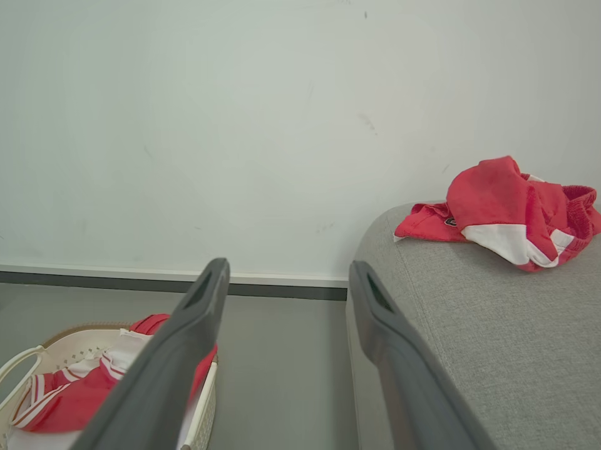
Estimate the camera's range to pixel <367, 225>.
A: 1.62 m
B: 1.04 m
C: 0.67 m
C: 0.67 m
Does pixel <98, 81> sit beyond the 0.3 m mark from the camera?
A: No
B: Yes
B: Yes
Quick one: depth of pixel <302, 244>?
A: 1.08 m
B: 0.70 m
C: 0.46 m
B: 0.70 m
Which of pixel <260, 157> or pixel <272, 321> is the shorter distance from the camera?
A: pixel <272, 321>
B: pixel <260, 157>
B: pixel <260, 157>
